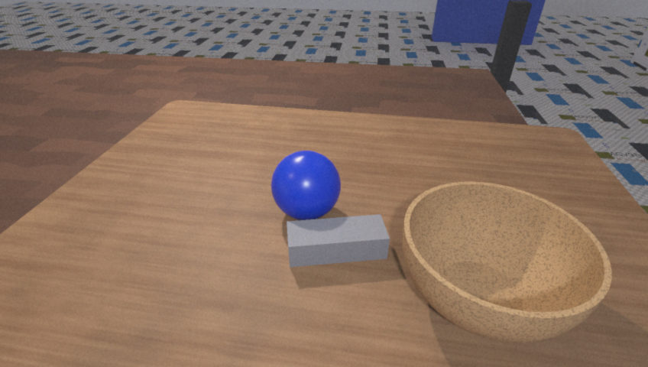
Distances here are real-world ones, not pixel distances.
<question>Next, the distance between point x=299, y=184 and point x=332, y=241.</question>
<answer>5 cm</answer>
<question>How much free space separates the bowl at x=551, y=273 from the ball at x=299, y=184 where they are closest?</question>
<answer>6 cm</answer>
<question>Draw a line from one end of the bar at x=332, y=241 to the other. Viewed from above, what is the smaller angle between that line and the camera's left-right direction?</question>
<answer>7 deg</answer>
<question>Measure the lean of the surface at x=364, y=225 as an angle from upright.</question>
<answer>90 deg</answer>
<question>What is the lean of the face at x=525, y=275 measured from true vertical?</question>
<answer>51 deg</answer>
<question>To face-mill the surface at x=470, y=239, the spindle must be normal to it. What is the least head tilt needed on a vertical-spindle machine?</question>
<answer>47 deg</answer>
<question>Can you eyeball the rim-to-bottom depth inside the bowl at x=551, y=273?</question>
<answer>5 cm</answer>
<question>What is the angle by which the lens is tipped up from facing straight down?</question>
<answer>55 deg</answer>
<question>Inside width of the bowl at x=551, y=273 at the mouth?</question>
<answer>11 cm</answer>
